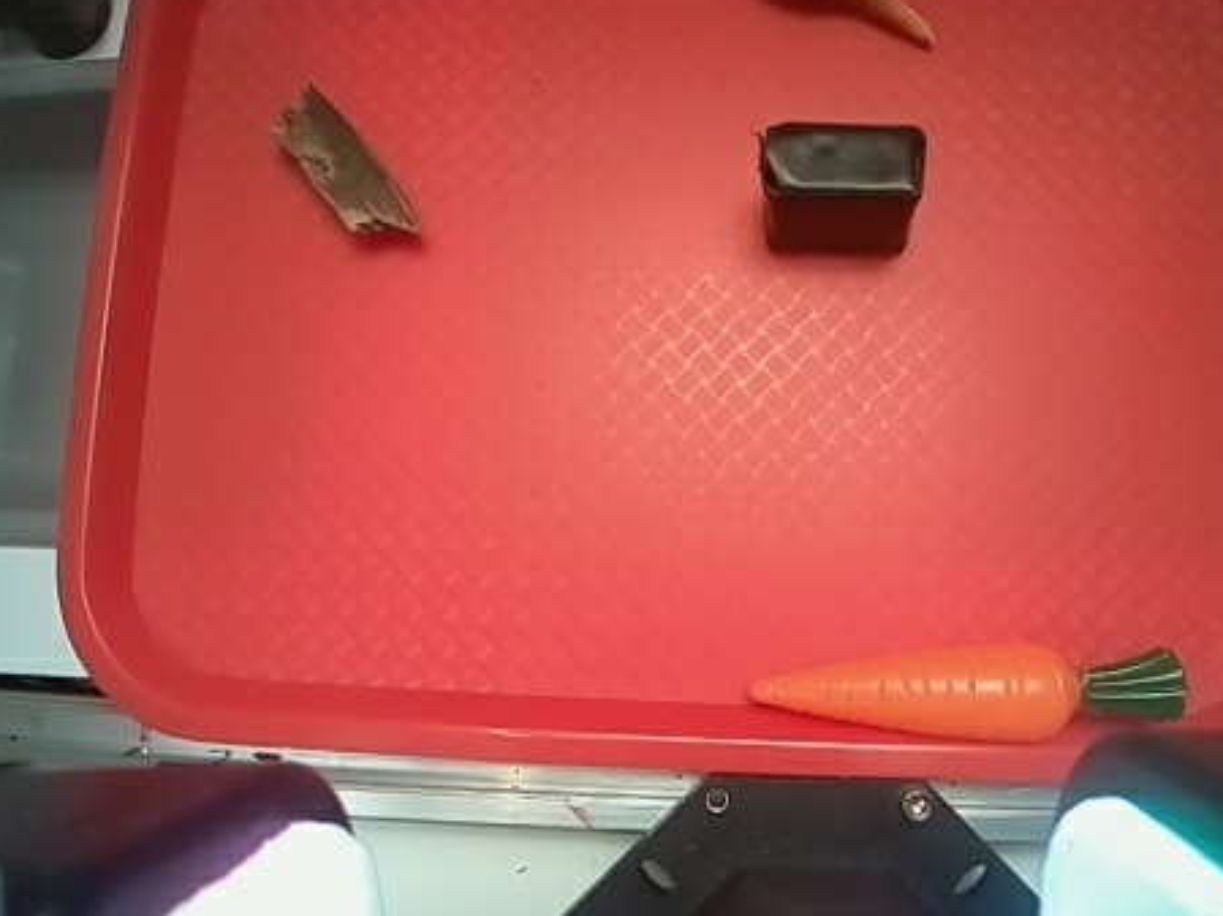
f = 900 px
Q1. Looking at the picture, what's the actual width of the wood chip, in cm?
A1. 2.2

